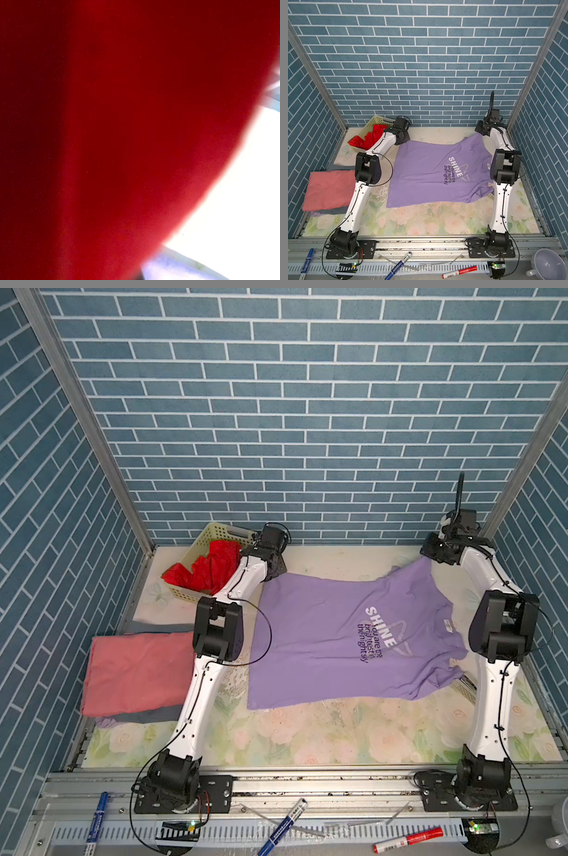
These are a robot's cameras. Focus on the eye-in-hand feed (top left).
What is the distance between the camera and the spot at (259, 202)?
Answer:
5.3 in
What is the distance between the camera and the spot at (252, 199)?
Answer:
5.2 in
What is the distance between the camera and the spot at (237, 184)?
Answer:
5.1 in
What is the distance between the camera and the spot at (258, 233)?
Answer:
5.1 in
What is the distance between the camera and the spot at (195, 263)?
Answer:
4.3 in
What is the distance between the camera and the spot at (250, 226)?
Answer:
5.0 in
